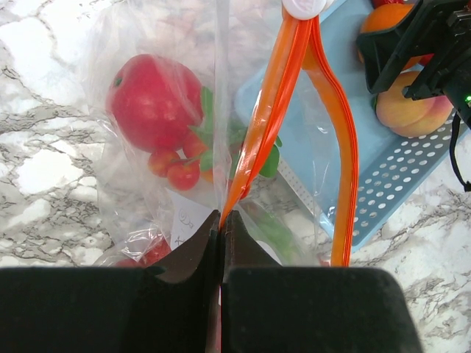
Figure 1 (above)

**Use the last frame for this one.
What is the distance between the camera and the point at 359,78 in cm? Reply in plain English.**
Estimated at 37.1 centimeters.

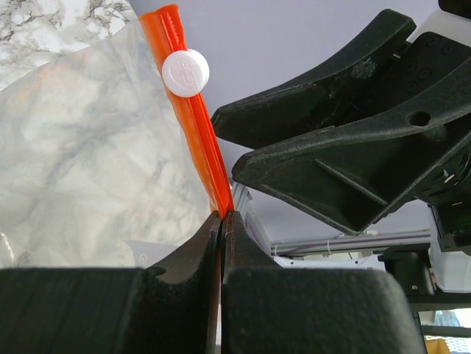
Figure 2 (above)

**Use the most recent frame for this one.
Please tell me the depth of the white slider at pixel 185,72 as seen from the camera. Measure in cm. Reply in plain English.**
The camera is 10.1 centimeters from the white slider at pixel 185,72.

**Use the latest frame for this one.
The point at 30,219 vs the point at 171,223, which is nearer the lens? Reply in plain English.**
It looks like the point at 30,219 is nearer.

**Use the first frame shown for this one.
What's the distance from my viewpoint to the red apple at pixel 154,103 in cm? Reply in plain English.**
Depth: 22.4 centimeters.

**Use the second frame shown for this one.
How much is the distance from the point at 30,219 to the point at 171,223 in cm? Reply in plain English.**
It comes to 24.5 centimeters.

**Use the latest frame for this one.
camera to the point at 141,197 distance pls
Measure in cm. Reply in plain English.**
It's roughly 48.5 centimeters from the lens.

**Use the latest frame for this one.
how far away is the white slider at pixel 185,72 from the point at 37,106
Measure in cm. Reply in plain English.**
Approximately 35.1 centimeters.

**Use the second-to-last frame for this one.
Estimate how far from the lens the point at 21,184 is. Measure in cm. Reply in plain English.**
Somewhere near 27.5 centimeters.

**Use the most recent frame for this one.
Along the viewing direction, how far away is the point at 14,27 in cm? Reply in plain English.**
Close to 35.1 centimeters.

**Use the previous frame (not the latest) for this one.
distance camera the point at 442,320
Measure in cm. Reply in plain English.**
49.0 centimeters.

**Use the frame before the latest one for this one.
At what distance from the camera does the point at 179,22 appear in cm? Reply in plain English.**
The point at 179,22 sits about 30.0 centimeters away.

